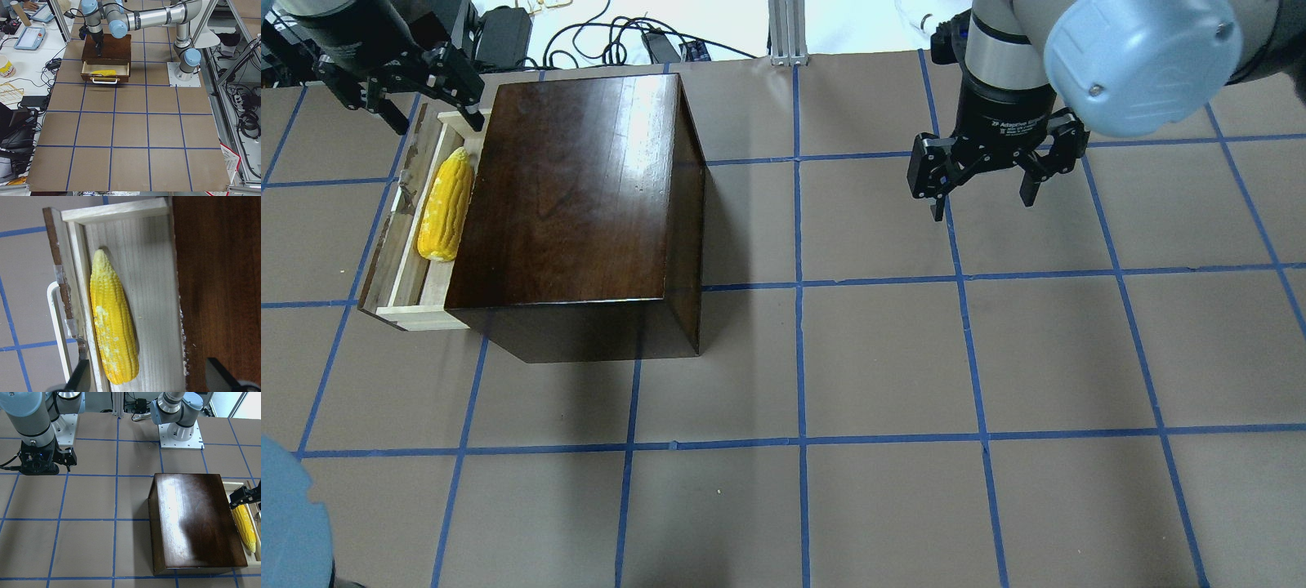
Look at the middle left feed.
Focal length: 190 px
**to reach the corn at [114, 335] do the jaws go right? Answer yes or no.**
No.

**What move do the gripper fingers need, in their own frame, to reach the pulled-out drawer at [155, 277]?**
0.023 m to the right, then 0.069 m up, then 0.141 m forward.

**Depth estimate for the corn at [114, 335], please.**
0.257 m.

